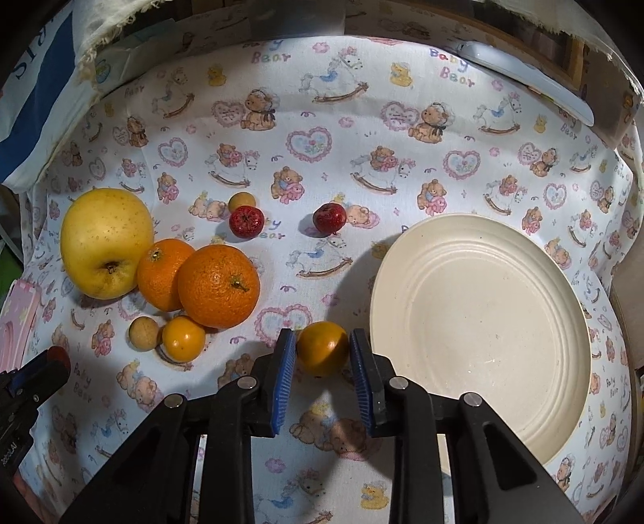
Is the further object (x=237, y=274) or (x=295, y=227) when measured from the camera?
(x=295, y=227)

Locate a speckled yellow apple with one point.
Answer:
[105,242]

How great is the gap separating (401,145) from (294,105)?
8.8cm

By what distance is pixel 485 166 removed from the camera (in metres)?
0.170

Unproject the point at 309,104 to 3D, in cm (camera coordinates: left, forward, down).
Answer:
(0.9, 15.0, -12.1)

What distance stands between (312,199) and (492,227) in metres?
0.159

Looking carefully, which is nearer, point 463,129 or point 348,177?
point 463,129

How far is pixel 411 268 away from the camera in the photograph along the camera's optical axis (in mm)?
158

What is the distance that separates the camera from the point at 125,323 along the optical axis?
0.481 ft

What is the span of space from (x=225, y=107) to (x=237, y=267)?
130 millimetres

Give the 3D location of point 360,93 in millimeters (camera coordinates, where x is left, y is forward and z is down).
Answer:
(-27, 139, -125)

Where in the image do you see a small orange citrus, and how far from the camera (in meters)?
(322,353), 0.114 meters

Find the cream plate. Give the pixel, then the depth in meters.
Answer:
(503, 403), 0.109 meters

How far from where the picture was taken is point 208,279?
0.396ft

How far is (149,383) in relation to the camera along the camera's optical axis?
0.122 meters

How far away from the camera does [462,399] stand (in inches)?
2.50

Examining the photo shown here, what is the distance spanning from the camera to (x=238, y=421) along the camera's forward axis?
5.7 centimetres

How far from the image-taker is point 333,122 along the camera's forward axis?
0.532 feet

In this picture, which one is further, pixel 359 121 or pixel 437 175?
pixel 437 175

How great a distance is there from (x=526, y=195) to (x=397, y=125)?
6.21 inches
